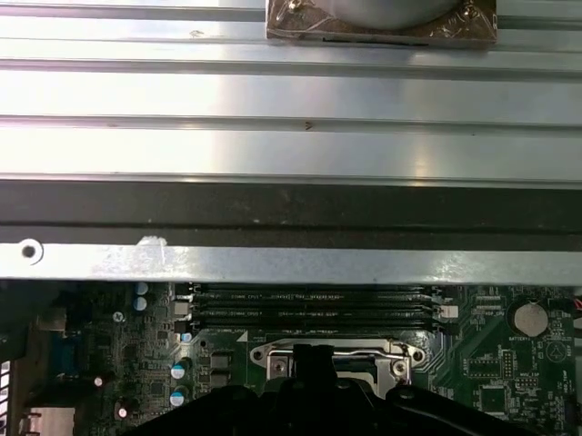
> Pick the farther one: the surface at [358, 215] or the surface at [159, 342].
the surface at [159, 342]
> Calculate the distance from the surface at [435, 70] to the case wall @ [291, 264].
about 24.3 cm
> Okay, the surface at [18, 153] versus the case wall @ [291, 264]: which one's closer to the camera?
the case wall @ [291, 264]
